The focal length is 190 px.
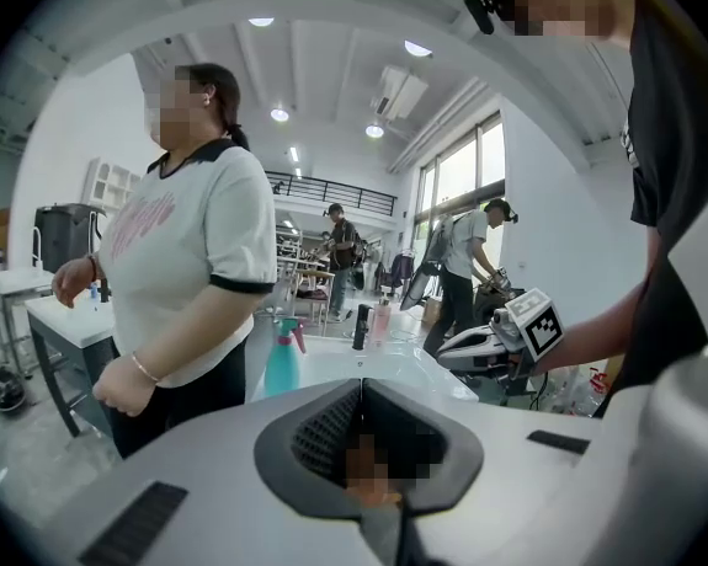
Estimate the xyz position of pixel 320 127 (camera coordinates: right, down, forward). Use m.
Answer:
(-1.248, -5.662, 5.627)

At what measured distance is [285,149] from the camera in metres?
5.85

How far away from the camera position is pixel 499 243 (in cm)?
280.0

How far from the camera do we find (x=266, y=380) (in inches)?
14.54

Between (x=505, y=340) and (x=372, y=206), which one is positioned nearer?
(x=505, y=340)

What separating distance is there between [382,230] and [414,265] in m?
2.16

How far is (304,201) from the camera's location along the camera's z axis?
635.7 cm

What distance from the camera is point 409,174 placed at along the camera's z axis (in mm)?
6303

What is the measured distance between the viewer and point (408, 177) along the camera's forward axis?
251.57 inches

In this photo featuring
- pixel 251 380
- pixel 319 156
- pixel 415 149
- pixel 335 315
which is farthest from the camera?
pixel 319 156

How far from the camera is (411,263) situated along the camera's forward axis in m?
5.67

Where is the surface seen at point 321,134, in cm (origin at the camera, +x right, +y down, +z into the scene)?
(-120.5, -542.2, 577.0)

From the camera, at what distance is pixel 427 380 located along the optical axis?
0.56 metres

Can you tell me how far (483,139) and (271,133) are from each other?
675.6 centimetres

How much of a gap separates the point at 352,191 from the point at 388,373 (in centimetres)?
713.9

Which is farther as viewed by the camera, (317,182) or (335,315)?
(317,182)

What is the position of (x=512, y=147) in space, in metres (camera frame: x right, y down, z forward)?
(2.634, -2.338, 2.125)

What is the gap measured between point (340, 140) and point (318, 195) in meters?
2.24

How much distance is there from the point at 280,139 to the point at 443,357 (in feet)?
26.72

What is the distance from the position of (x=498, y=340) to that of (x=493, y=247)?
3.70 m

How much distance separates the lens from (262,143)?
563.3 centimetres

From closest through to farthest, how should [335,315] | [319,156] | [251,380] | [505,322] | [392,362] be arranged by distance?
[505,322]
[392,362]
[251,380]
[335,315]
[319,156]

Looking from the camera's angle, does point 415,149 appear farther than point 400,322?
Yes
